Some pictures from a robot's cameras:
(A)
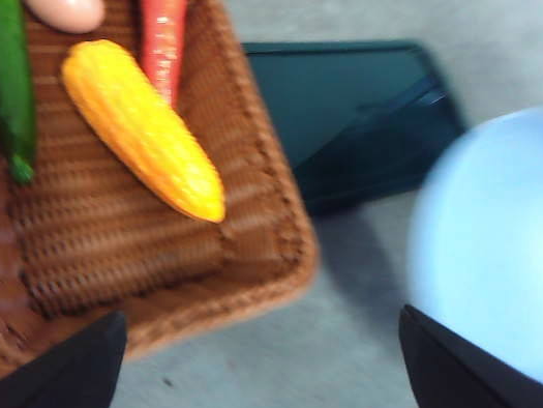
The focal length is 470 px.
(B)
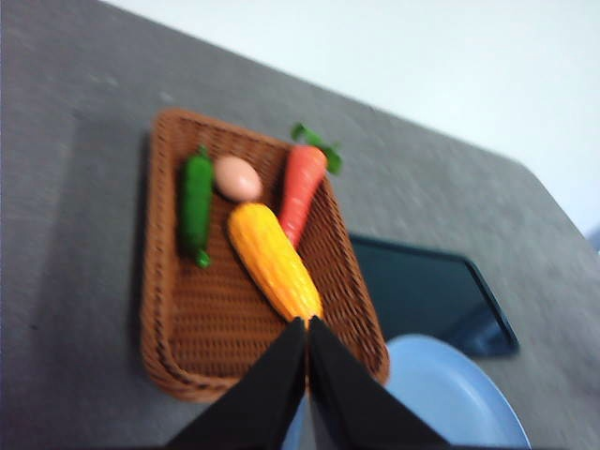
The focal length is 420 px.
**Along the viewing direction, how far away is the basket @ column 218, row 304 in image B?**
0.371 m

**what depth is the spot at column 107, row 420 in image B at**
0.283 m

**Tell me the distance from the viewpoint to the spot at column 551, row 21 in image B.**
0.844 m

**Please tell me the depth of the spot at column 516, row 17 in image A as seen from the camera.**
0.693 m

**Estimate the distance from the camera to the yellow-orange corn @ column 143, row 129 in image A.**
0.291 m

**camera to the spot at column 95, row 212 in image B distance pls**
0.382 m

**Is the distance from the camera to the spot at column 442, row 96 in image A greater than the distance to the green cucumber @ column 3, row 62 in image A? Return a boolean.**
true

